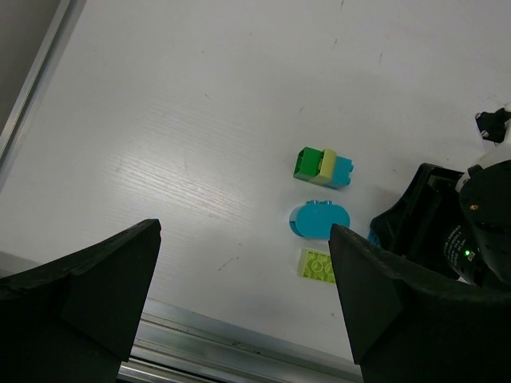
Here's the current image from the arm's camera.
- the metal rail @ x=239, y=343 distance from fingertips (millimetres): 262
